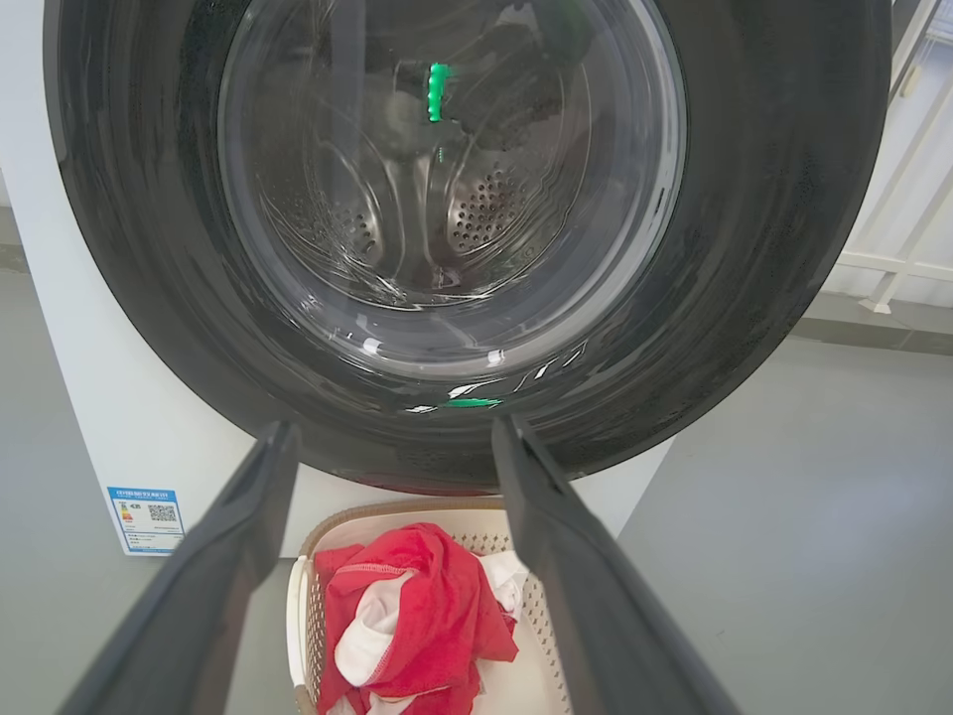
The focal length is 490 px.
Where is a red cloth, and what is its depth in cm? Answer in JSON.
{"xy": [454, 632], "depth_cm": 38.7}
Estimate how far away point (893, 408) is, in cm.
101.7
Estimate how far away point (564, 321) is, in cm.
38.9
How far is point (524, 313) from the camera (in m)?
0.401
